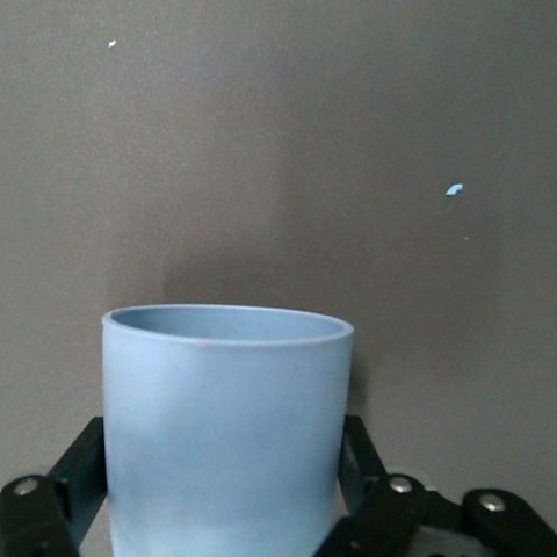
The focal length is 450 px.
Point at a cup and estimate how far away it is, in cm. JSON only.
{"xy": [226, 395], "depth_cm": 10.6}
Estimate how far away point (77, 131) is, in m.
0.189
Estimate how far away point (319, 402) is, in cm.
11.7
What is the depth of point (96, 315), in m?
0.183
